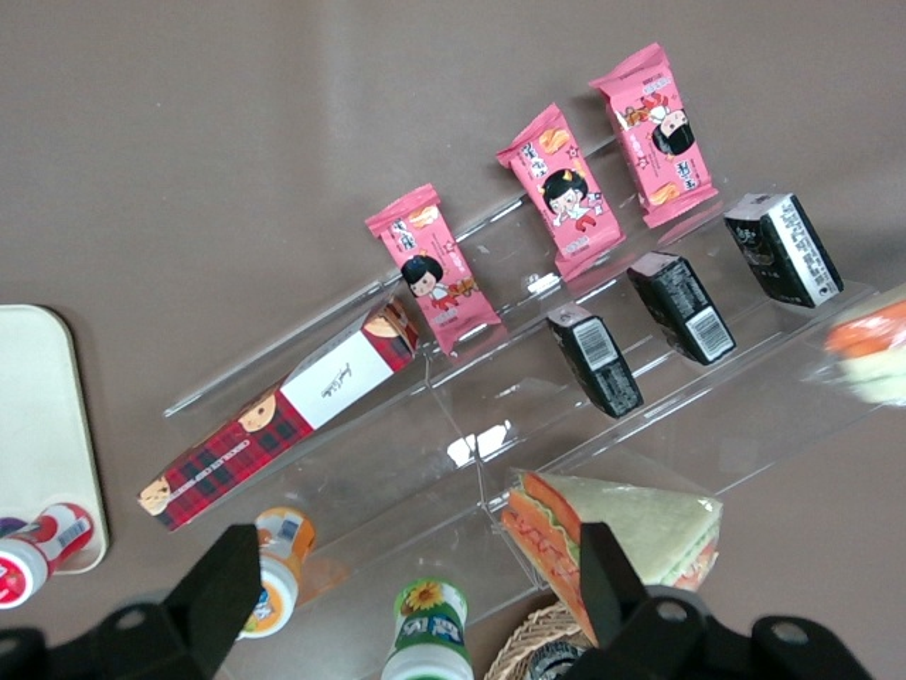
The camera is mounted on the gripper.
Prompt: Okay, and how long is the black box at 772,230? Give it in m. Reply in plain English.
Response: I'd put the black box at 772,230 at 0.084 meters.

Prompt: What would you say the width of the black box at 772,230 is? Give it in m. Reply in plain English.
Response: It's about 0.049 meters across.

